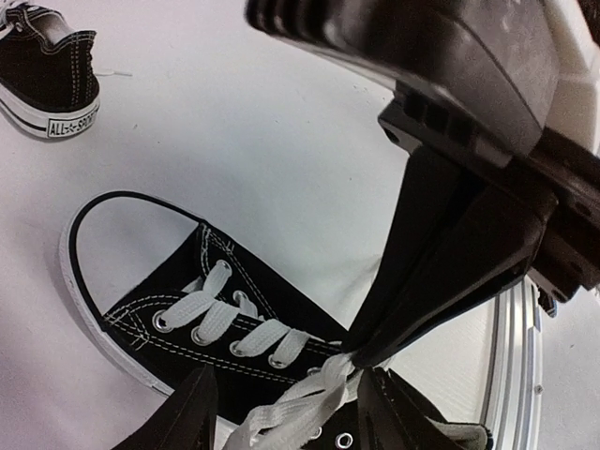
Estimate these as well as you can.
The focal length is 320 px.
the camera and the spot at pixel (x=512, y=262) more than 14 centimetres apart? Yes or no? no
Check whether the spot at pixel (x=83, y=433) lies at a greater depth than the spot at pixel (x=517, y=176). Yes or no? yes
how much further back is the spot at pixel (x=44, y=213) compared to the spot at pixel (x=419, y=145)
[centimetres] I'd say 4.7 centimetres.
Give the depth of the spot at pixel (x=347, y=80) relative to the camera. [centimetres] The camera is 43.8 centimetres from the spot at pixel (x=347, y=80).
